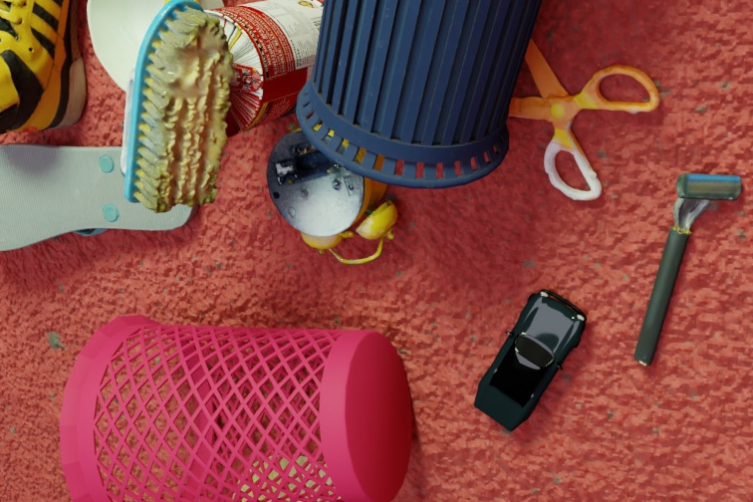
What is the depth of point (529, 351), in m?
0.636
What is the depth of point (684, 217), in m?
0.582
